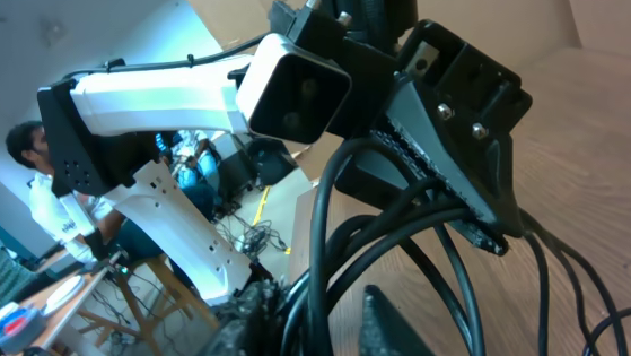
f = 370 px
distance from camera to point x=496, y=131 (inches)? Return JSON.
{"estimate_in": 7}

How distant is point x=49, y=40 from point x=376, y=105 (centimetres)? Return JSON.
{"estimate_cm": 447}

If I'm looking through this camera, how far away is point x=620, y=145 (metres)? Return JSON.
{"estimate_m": 0.54}

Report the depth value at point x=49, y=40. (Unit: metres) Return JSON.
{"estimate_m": 3.56}

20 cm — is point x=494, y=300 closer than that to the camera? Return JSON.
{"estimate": false}

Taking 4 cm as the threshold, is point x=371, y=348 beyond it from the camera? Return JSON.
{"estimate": true}

